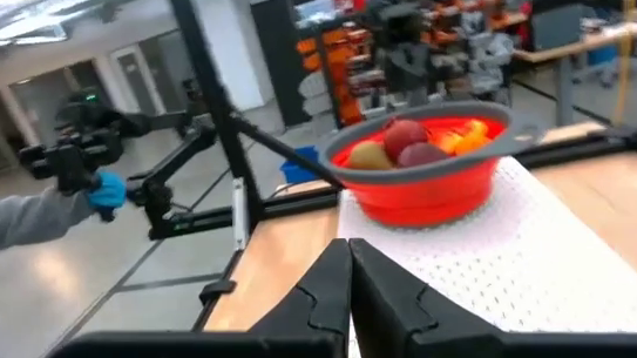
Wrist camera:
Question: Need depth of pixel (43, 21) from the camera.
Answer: 4.5m or so.

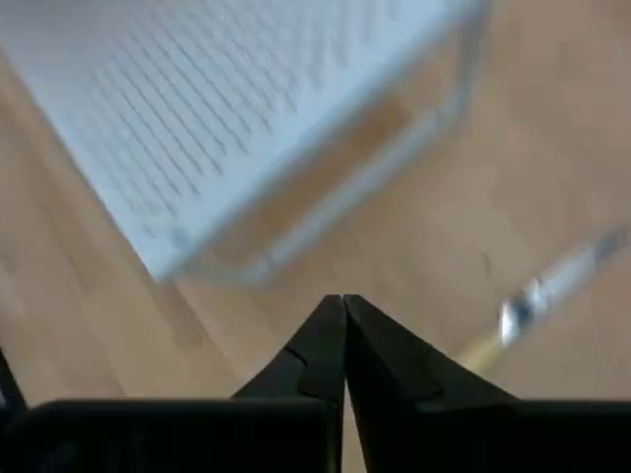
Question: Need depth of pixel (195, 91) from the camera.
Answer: 0.2m or so.

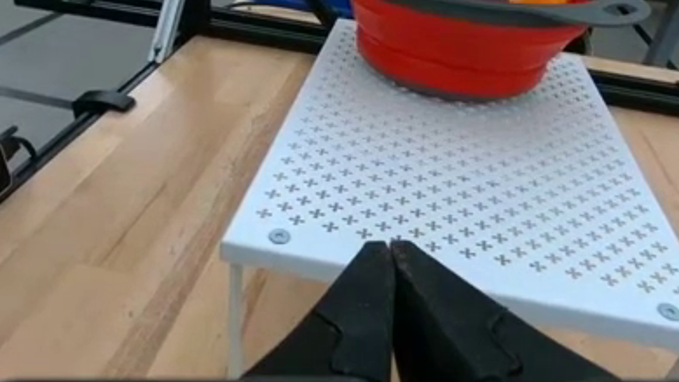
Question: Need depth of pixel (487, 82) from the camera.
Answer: 0.4m or so.

